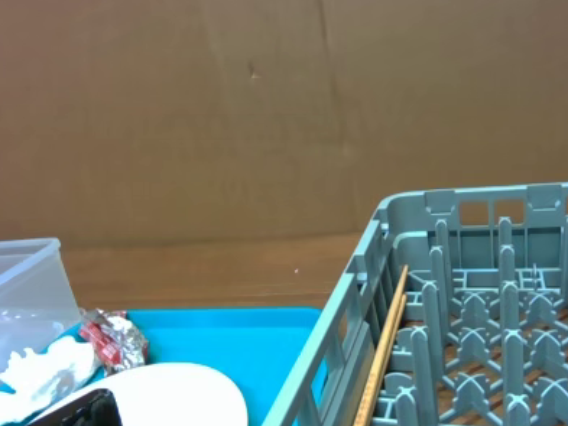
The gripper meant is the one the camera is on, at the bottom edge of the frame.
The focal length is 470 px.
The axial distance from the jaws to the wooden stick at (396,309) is 273 mm.
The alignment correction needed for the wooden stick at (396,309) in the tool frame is 45 mm right and 148 mm down.
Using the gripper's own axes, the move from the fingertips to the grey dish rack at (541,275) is 183 mm right, 137 mm down and 316 mm forward.
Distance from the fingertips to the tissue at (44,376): 397 mm.
